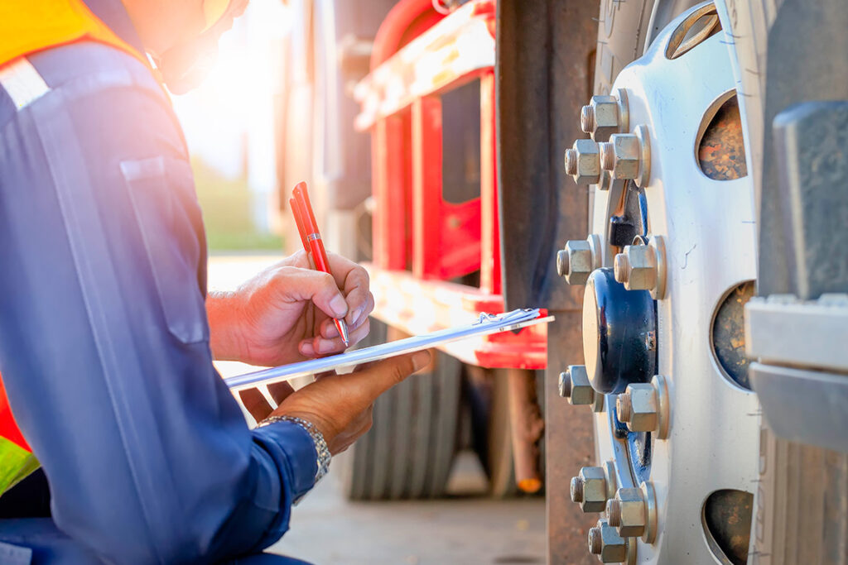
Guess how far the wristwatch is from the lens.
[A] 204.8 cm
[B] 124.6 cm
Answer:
[B] 124.6 cm
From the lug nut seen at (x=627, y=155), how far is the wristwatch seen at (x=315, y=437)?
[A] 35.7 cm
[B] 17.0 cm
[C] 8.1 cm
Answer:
[A] 35.7 cm
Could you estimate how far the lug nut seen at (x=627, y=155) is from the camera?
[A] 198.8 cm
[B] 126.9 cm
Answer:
[B] 126.9 cm
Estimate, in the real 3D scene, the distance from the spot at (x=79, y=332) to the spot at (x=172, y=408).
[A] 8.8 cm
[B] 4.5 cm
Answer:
[A] 8.8 cm
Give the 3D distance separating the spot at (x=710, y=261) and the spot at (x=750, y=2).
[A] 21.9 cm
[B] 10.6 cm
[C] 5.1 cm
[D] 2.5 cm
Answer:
[A] 21.9 cm
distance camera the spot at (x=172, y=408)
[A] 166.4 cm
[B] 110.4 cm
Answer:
[B] 110.4 cm
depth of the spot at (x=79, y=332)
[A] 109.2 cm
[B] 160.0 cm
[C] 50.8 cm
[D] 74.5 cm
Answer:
[A] 109.2 cm
